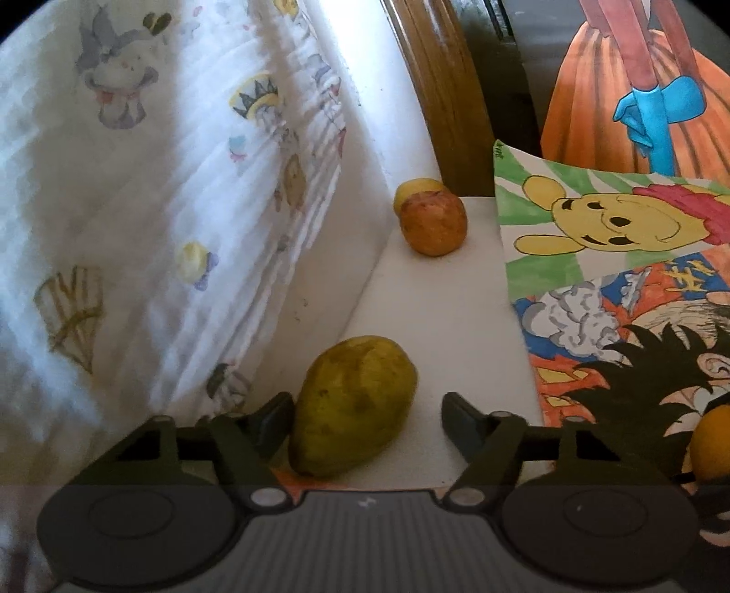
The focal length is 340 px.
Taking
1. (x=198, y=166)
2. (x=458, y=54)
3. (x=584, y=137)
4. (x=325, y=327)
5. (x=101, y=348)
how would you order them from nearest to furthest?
1. (x=101, y=348)
2. (x=198, y=166)
3. (x=325, y=327)
4. (x=458, y=54)
5. (x=584, y=137)

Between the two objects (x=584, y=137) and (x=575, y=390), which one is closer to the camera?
(x=575, y=390)

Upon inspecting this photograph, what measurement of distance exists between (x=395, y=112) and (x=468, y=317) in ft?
0.887

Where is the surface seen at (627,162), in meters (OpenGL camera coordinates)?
(0.490, 0.289, -0.447)

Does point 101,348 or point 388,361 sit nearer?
point 101,348

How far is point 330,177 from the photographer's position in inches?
8.11

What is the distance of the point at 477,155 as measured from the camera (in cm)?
35.0

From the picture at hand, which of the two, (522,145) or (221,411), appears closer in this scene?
(221,411)

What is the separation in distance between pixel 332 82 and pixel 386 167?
0.190 meters

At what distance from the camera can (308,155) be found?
17.5cm

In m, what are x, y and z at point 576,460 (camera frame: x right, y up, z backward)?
(0.050, -0.034, -0.064)

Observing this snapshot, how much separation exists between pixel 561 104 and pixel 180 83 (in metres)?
0.598

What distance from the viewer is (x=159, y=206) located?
0.097 metres

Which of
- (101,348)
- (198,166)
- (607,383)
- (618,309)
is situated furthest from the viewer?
(618,309)

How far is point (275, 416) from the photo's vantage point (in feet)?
0.405

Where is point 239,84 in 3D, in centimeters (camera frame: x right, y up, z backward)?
(-5.8, 10.4, -11.8)

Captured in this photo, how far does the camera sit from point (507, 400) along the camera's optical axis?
15.7cm

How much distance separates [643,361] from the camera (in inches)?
5.38

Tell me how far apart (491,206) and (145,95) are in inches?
13.51

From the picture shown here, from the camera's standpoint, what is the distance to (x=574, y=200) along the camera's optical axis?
0.306 meters

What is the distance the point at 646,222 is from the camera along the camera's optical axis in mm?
238

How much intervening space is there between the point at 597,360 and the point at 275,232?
0.578ft

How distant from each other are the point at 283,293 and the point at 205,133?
0.079m
